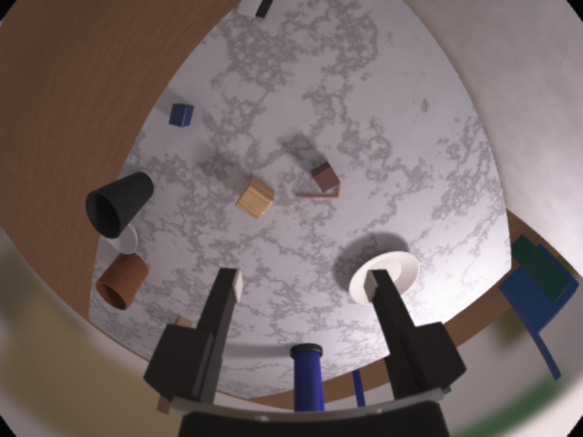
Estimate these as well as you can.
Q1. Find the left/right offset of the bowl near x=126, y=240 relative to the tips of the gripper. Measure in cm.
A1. Left by 33.0 centimetres.

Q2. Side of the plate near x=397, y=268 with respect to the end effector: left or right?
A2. Right.

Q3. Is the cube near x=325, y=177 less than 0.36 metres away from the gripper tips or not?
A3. Yes.

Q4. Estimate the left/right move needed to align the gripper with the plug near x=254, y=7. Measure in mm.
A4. Left by 52 millimetres.

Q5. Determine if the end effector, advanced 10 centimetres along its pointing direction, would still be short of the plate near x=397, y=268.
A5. Yes.

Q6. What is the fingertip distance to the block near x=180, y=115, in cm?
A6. 23.8 centimetres.

